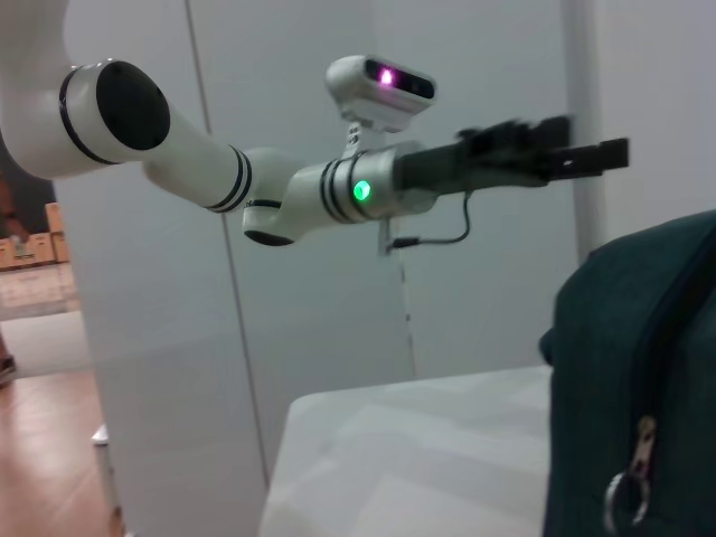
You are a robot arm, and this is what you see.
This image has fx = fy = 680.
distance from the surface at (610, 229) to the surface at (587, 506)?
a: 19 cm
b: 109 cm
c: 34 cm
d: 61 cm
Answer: b
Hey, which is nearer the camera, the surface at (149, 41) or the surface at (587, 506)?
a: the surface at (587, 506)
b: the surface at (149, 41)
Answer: a
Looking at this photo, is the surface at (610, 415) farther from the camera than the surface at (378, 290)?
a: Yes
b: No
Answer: b
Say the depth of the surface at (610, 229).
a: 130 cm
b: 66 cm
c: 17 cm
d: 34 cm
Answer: a
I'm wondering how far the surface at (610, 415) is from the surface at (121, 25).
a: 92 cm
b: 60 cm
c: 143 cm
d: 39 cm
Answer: c
